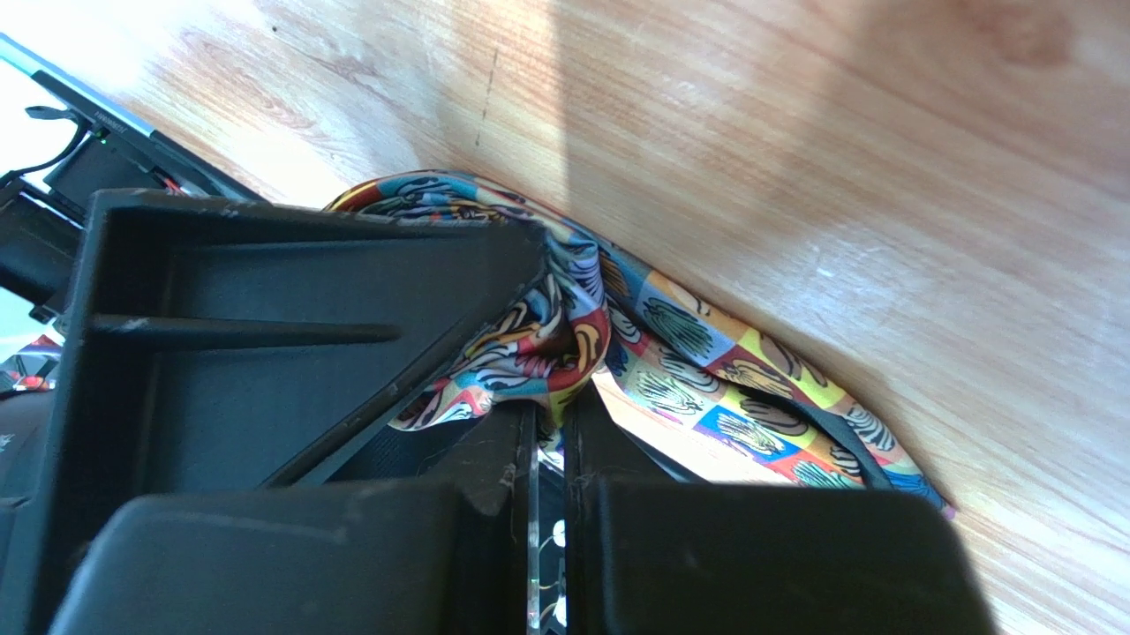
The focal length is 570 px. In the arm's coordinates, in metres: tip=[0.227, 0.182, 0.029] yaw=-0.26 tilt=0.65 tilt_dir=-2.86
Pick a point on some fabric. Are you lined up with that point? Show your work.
Fabric: pixel (704, 369)
Spot straight below the gripper: (602, 310)
Offset right in the image ≈ 0.031 m
Offset up in the image ≈ 0.025 m (measured in the arm's xy plane; from this camera angle, the point appears below the landing spot)
Image right, in the arm's axes = (cos(yaw), sin(yaw)) = (cos(-0.26), sin(-0.26)) = (0.966, -0.257)
Image up, in the arm's axes = (-sin(yaw), cos(yaw)) = (0.257, 0.966)
Move = offset right * image right + offset up * image up = 0.031 * (0.966, -0.257) + 0.025 * (0.257, 0.966) = (0.036, 0.016) m
New position = tip + move = (0.227, 0.182) + (0.036, 0.016) = (0.263, 0.198) m
Length of the move = sqrt(0.036^2 + 0.016^2) = 0.039 m
Lined up (within 0.02 m)? 0.039 >= 0.02, so no
